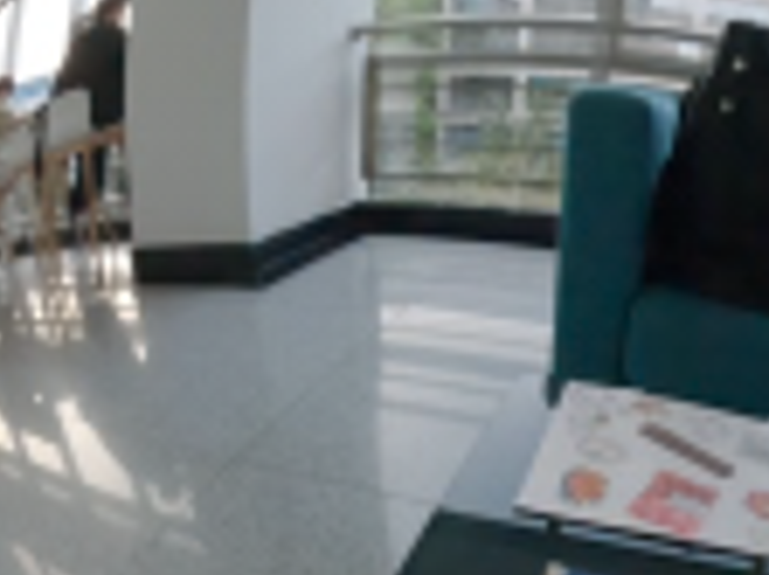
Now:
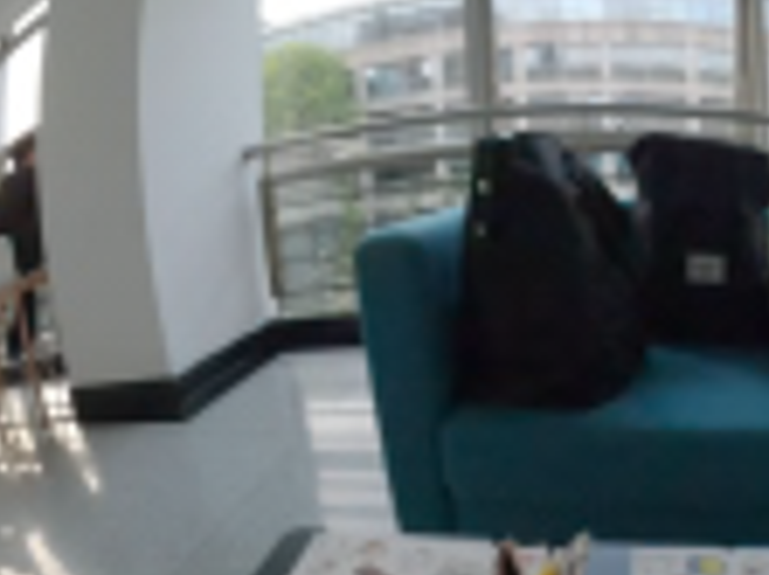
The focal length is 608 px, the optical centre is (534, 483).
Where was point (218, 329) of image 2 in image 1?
[302, 203]
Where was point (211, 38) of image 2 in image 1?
out of view
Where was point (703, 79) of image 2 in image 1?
out of view
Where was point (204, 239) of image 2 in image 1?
[300, 109]
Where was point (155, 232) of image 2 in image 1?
[252, 94]
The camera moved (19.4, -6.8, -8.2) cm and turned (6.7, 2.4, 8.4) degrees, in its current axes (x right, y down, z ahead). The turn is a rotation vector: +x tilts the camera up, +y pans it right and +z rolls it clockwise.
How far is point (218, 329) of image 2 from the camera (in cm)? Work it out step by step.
Match in image 1: (302, 203)
Lens distortion: too large to triangulate
Depth: about 239.7 cm
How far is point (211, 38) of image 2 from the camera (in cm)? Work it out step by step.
Match in image 1: out of view, so can't triangulate
Depth: about 181.9 cm
